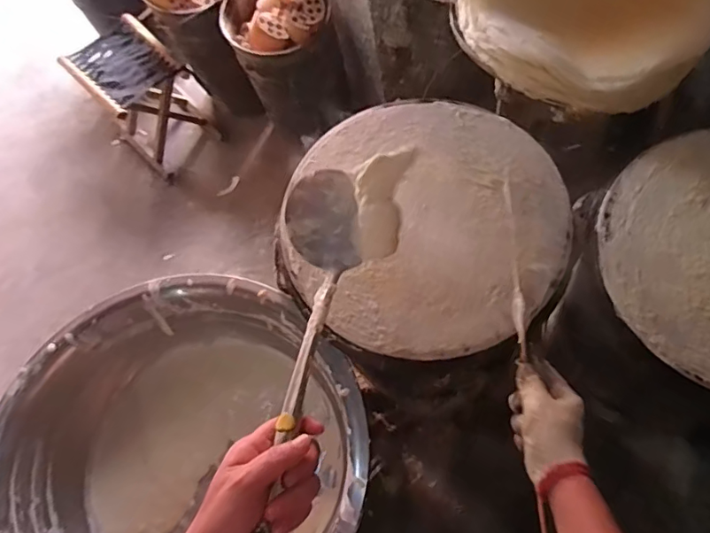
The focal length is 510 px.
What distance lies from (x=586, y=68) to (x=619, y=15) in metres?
0.133

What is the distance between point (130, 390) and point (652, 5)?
3.539ft

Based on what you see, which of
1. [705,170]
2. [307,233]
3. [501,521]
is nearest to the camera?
[307,233]

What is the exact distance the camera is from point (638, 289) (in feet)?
2.011

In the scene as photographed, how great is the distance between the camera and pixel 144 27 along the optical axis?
6.039 feet

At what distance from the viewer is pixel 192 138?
199.9 centimetres

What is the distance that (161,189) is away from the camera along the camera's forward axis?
1963mm

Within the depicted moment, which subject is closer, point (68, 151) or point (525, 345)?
point (525, 345)

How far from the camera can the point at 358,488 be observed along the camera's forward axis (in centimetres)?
69.5

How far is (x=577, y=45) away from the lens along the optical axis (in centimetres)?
77.2

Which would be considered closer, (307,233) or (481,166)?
(307,233)

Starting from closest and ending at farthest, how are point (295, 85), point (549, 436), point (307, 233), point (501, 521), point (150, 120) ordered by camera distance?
point (549, 436)
point (307, 233)
point (501, 521)
point (295, 85)
point (150, 120)

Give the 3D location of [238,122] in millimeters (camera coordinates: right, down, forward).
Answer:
(-395, -504, 1996)

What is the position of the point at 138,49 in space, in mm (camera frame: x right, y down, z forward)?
(-636, -650, 1769)

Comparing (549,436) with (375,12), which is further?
(375,12)

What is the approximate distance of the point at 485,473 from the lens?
1.383 meters

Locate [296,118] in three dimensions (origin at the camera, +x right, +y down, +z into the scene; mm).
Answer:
(-173, -472, 1779)

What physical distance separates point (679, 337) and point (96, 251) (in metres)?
1.856

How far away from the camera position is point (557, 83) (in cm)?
75.0

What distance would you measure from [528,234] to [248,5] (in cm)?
124.4

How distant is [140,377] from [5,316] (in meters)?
1.074

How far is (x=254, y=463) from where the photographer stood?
382 millimetres

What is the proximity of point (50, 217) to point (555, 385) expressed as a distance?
1.903 m
